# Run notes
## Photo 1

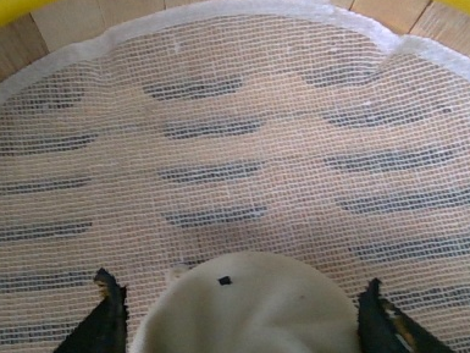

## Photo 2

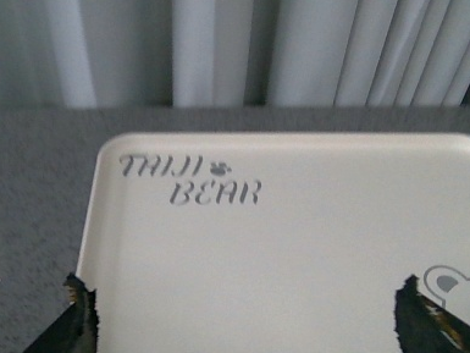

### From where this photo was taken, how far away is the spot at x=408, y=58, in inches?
20.2

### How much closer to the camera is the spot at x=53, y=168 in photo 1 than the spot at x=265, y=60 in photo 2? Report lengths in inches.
16.3

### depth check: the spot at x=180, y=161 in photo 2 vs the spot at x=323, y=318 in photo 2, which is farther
spot at x=180, y=161 in photo 2

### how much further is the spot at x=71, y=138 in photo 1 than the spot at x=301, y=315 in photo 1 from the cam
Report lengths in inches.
1.5

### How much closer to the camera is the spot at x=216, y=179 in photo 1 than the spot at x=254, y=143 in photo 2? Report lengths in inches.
16.0

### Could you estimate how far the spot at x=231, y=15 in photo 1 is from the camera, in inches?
5.4

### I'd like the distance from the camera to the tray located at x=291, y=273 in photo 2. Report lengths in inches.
15.9

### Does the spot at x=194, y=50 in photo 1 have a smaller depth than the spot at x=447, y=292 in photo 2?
Yes.

